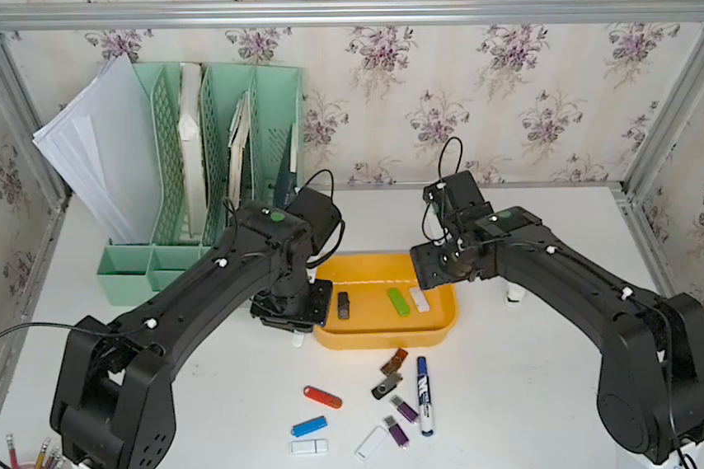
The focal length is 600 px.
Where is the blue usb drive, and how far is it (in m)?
(317, 424), 0.912 m
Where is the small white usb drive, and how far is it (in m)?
(298, 447), 0.882 m
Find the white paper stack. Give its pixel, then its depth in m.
(106, 139), 0.960 m
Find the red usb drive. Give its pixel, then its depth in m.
(319, 395), 0.945 m
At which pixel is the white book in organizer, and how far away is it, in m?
(190, 129), 0.945 m
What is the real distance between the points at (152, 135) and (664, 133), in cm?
95.2
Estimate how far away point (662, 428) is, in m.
0.523
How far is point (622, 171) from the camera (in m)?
1.266
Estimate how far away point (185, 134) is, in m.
0.946
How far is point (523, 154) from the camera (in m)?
1.233
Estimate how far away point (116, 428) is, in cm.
49.5
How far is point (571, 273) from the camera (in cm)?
60.5
